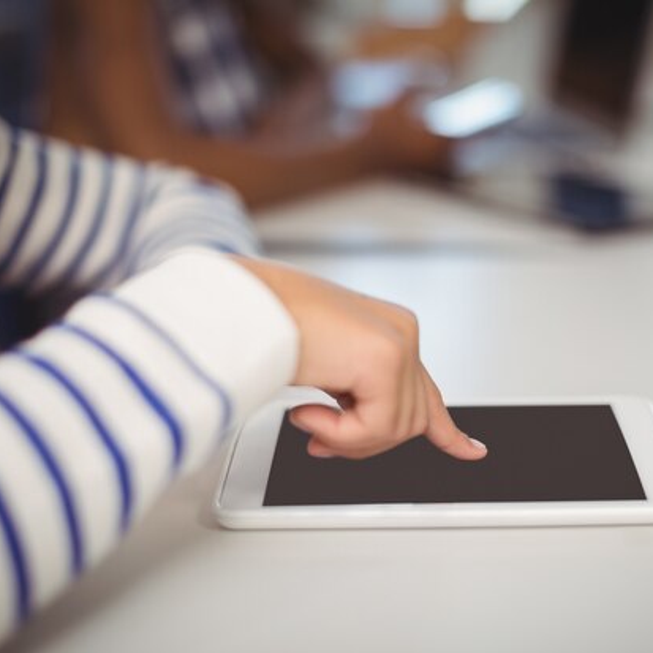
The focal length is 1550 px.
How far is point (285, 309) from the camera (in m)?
0.617
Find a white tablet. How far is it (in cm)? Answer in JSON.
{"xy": [456, 492], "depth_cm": 65.3}
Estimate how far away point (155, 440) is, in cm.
57.6
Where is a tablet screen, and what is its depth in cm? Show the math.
Pixel: (503, 475)
Edge pixels: (269, 478), (626, 449)
Apparent size = √((626 - 269)² + (478 - 449)²) = 358 px
True size ≈ 15.5 cm
Distance from the camera = focal length × true size / apparent size = 1550 × 15.5 / 358 = 67.1 cm
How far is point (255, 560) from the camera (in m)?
0.629
